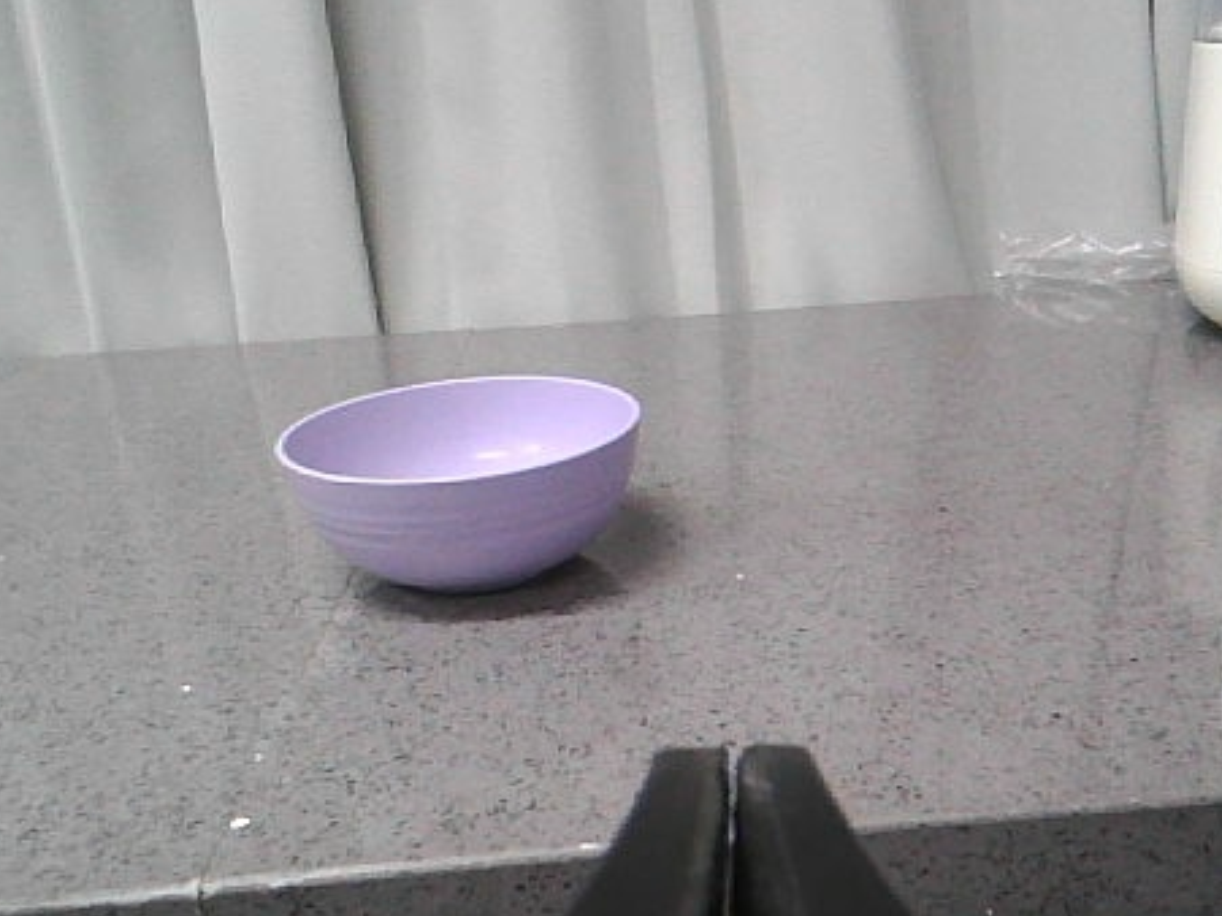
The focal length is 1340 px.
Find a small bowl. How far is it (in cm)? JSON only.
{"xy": [475, 483], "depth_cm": 44.3}
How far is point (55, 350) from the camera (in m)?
0.927
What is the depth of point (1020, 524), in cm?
53.7
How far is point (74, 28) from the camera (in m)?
0.854
